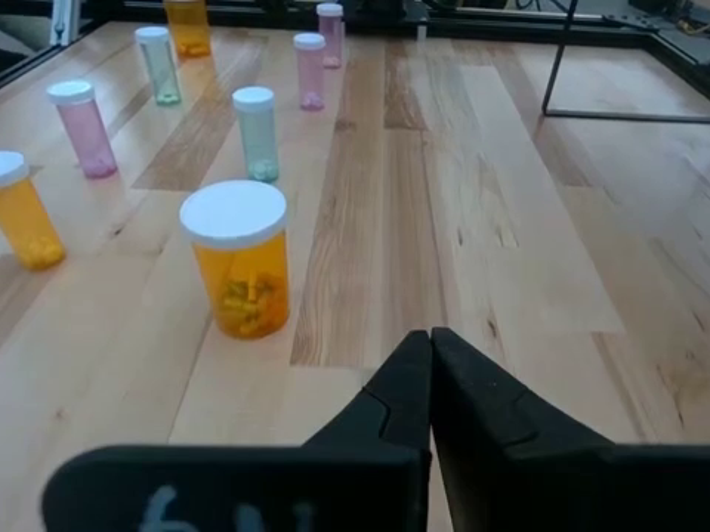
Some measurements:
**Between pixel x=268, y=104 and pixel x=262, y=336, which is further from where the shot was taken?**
My answer is pixel x=268, y=104.

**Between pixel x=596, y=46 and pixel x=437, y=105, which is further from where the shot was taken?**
My answer is pixel x=596, y=46.

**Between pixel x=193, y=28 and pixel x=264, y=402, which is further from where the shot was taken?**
My answer is pixel x=193, y=28.

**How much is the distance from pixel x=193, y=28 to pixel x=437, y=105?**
Around 28.6 centimeters.

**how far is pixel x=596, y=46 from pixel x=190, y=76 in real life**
Approximately 53.4 centimeters.

